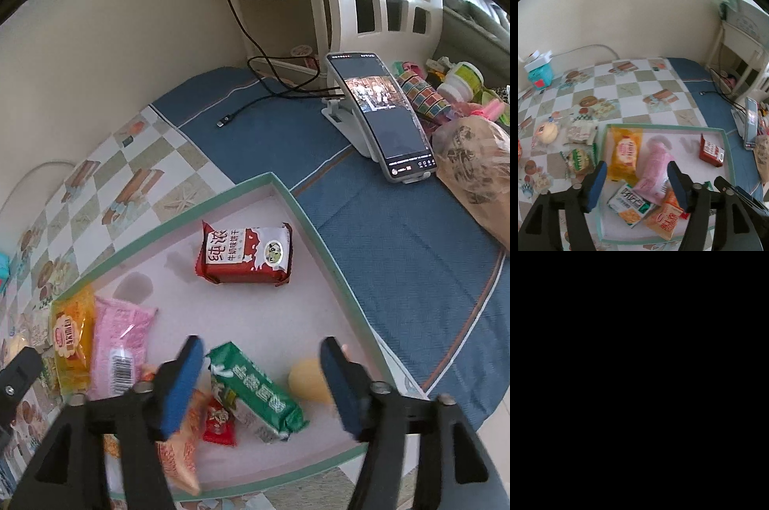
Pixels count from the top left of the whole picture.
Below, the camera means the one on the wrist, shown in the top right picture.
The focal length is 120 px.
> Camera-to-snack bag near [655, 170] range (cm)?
About 18.2 centimetres
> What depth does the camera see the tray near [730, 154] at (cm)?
About 22.9 centimetres
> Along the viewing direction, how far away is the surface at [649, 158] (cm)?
About 20.7 centimetres
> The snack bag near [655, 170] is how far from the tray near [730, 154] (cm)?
About 20.1 centimetres
